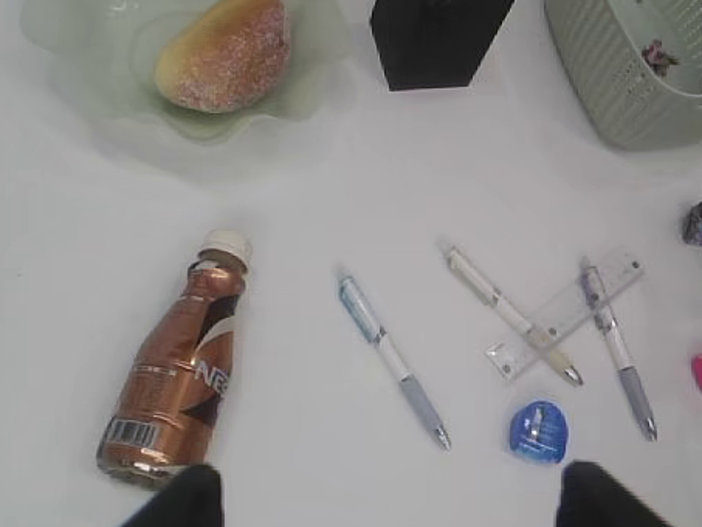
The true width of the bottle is 2.1 inches.
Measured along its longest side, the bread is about 4.1 inches.
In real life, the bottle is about 6.5 inches long.
